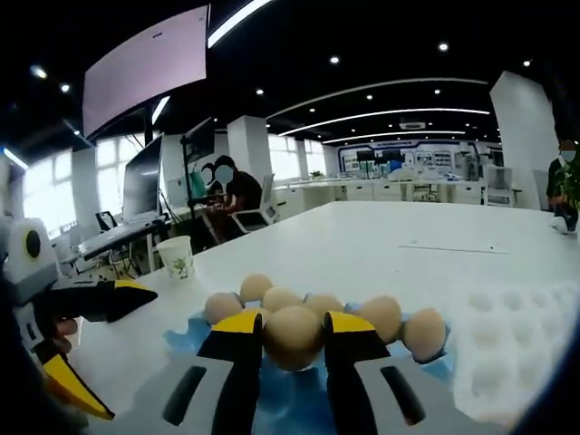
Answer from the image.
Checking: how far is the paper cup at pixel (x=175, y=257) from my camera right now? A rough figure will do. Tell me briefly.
The depth is 0.3 meters.
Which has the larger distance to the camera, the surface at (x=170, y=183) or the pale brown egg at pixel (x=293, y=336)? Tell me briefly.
The surface at (x=170, y=183) is further away.
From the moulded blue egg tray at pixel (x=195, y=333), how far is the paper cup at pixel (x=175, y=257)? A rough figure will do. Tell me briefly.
Approximately 0.2 meters.
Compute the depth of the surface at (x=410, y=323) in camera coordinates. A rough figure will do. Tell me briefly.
About 0.1 meters from the camera.
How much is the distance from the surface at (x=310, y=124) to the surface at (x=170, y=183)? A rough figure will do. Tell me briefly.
Straight line: 4.2 meters.
